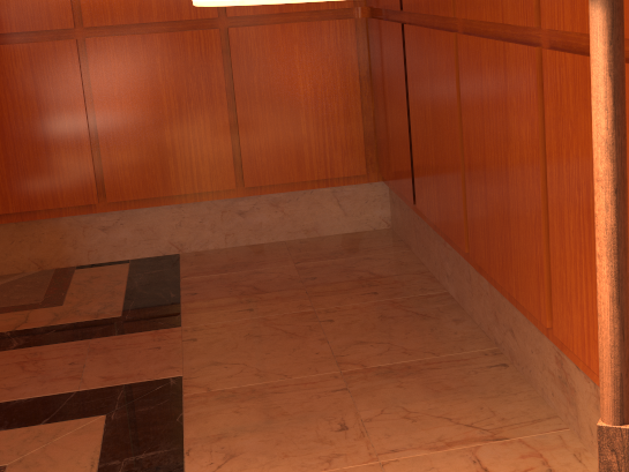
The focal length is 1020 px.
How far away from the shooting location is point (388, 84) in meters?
4.48

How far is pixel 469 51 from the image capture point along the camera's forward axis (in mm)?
3129

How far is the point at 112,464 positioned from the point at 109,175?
217 cm

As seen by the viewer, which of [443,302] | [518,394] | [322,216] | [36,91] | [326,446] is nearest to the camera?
[326,446]

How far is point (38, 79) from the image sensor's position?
4.67 meters

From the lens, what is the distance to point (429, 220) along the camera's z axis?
407cm

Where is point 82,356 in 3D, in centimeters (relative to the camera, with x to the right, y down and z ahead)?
(-81, 42, 373)

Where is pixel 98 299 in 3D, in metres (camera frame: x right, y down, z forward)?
(-0.89, 0.26, 4.38)

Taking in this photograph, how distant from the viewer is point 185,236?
16.3 ft

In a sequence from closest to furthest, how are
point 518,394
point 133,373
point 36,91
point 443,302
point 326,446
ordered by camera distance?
1. point 326,446
2. point 518,394
3. point 133,373
4. point 443,302
5. point 36,91

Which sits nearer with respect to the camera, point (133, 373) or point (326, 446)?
point (326, 446)

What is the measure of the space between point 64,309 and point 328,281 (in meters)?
1.07

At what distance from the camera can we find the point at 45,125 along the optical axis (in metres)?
4.72

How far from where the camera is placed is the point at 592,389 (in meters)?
2.56

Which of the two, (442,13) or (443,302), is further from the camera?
(443,302)

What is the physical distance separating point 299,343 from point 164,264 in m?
1.36

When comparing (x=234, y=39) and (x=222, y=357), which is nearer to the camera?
(x=222, y=357)

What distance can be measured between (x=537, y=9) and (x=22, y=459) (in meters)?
1.86

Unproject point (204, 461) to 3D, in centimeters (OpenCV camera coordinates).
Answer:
(-29, 60, 283)

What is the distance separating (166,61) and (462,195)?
6.11 ft

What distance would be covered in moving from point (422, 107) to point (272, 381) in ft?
4.00

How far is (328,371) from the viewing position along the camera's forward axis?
11.0ft

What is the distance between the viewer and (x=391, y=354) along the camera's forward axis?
3436 mm
